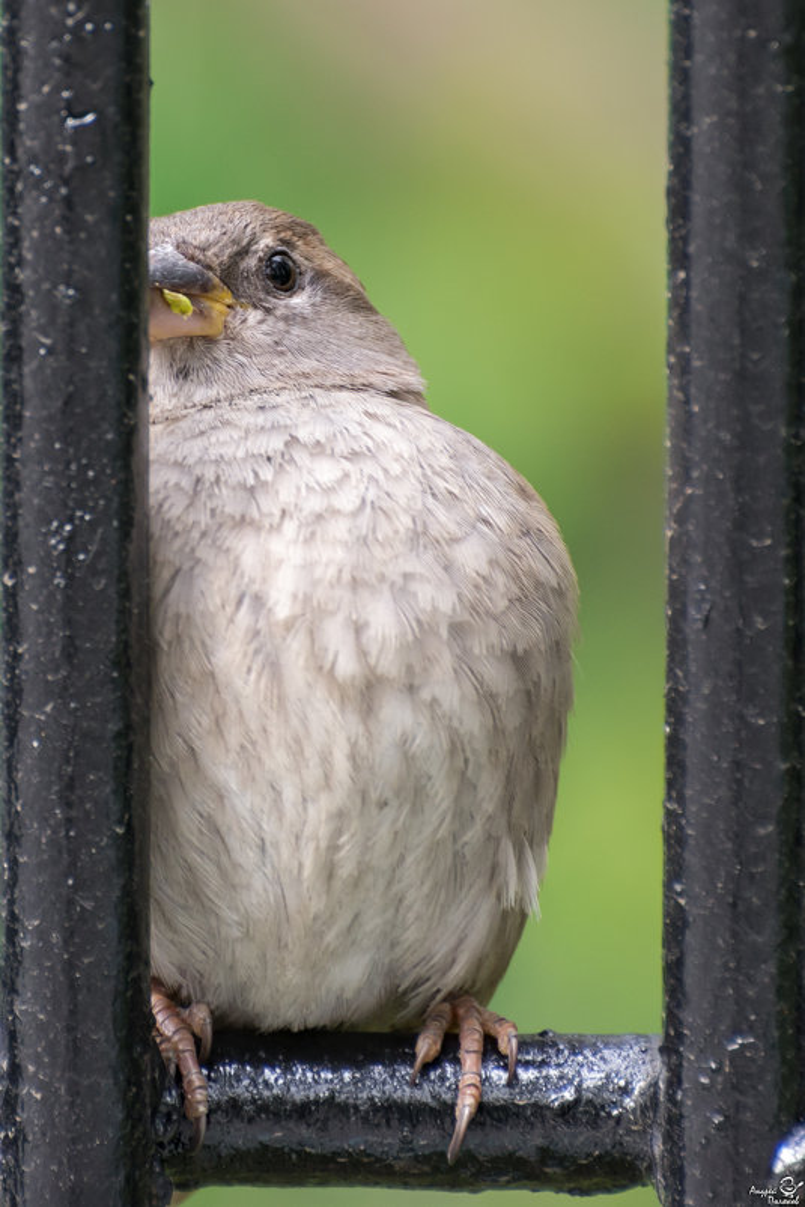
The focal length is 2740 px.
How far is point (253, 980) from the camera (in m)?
0.32
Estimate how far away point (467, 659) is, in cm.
30.9
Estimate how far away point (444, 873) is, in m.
0.32
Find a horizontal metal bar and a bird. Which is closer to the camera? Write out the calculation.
Horizontal metal bar: at (414, 1123), depth: about 27.3 cm
Bird: at (337, 661), depth: about 30.3 cm
Comparison: 27.3 < 30.3
Closer to the camera: horizontal metal bar
